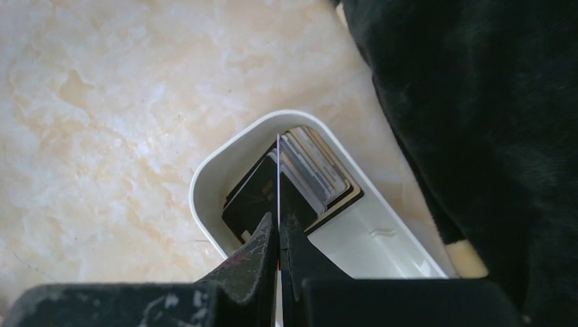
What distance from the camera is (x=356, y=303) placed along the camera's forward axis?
0.032 metres

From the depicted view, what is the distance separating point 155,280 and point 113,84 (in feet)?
0.598

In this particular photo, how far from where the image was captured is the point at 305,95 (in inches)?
12.20

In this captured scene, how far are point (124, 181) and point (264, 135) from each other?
14.8 centimetres

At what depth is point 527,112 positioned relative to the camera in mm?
185

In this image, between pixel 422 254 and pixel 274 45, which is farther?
pixel 274 45

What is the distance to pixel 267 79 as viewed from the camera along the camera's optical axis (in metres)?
0.314

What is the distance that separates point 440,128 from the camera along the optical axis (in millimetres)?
226

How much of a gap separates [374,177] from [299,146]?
0.306 feet

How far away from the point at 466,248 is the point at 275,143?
17.5 cm

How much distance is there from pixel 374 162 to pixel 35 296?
0.282m

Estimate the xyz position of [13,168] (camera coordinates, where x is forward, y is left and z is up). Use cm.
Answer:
(30.3, 24.7, -0.4)

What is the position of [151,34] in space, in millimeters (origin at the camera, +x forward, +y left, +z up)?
(325, 131, 122)

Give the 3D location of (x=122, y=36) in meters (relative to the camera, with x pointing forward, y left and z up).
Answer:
(0.326, 0.159, 0.121)

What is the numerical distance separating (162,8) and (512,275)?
0.378 m

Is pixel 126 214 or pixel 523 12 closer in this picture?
pixel 523 12

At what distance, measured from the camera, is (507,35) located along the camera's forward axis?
173 mm

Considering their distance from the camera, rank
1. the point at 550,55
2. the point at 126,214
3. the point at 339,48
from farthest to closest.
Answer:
the point at 339,48 → the point at 126,214 → the point at 550,55

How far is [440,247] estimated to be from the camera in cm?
28.1

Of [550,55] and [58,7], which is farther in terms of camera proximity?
[58,7]

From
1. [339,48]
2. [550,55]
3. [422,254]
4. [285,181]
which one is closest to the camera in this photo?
[550,55]

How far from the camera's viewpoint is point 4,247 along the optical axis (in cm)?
28.9

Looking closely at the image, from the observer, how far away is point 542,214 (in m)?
0.211
